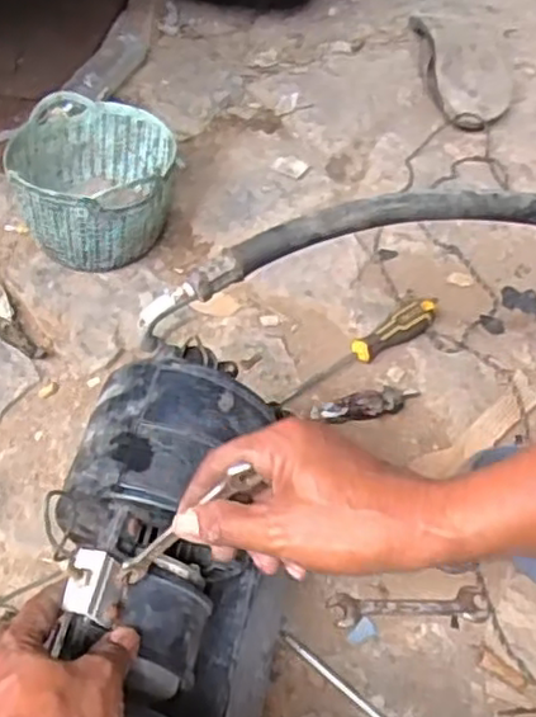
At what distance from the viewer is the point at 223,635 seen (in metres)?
0.520

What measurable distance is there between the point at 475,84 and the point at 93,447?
82.2 cm

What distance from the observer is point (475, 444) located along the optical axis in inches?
32.18

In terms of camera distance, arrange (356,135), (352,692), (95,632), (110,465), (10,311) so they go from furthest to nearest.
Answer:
(356,135) → (10,311) → (352,692) → (110,465) → (95,632)

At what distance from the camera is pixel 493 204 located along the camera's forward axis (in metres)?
0.581

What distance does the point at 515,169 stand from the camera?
1.070m

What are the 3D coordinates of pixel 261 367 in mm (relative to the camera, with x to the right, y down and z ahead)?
(-9, 9, 869)

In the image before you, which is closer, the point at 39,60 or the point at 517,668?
the point at 517,668

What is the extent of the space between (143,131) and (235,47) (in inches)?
14.05

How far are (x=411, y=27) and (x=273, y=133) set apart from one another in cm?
29.6

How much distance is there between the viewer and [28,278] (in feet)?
2.923

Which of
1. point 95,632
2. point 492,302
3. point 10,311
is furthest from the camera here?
point 492,302

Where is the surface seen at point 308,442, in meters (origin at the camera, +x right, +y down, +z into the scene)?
(0.019, 0.042, 0.404)

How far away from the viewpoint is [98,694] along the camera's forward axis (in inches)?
13.75

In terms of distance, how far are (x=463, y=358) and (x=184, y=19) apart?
681mm

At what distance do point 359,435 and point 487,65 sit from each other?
0.592 metres

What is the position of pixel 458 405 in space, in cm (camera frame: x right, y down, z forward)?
(19.6, 4.8, 85.6)

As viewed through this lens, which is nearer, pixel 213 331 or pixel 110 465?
pixel 110 465

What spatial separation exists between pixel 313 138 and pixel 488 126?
0.232 metres

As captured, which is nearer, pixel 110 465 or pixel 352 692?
pixel 110 465

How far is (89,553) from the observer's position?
0.433 meters

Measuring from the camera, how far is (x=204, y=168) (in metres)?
1.042

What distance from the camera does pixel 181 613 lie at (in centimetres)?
45.9
